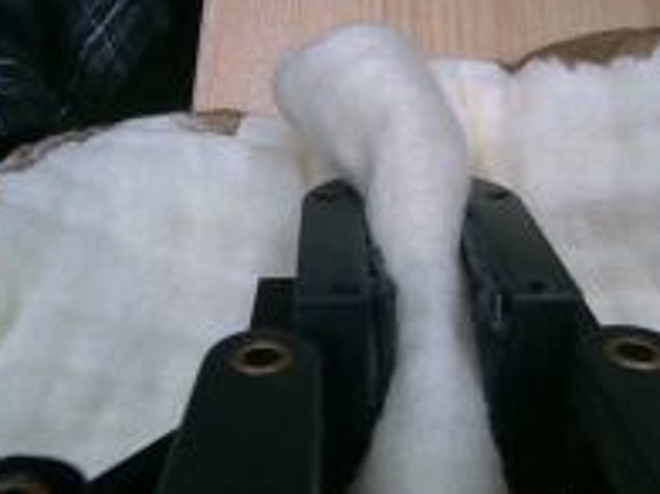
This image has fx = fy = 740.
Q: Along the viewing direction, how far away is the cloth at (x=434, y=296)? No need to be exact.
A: about 8 cm
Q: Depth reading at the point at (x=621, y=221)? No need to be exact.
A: about 9 cm
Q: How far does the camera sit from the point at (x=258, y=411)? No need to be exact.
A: about 6 cm
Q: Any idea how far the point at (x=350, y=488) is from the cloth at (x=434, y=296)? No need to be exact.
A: about 2 cm
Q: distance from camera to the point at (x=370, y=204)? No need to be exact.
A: about 9 cm
